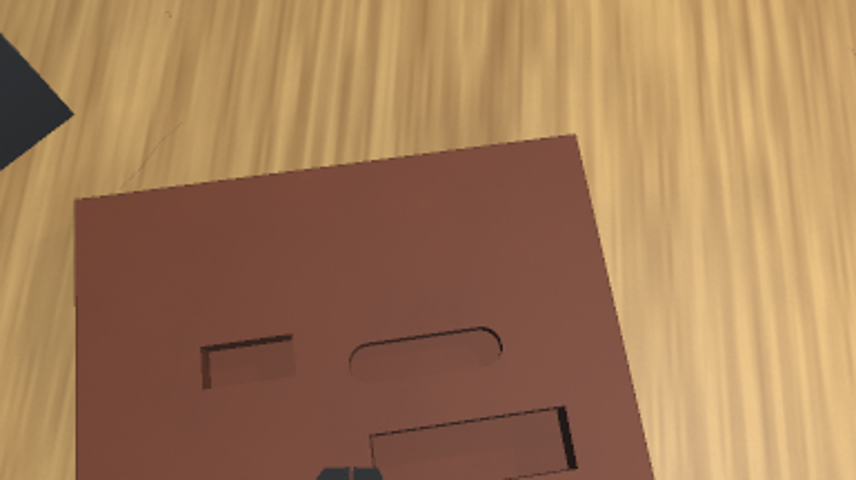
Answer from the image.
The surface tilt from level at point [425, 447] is 0 degrees.
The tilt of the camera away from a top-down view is 17 degrees.
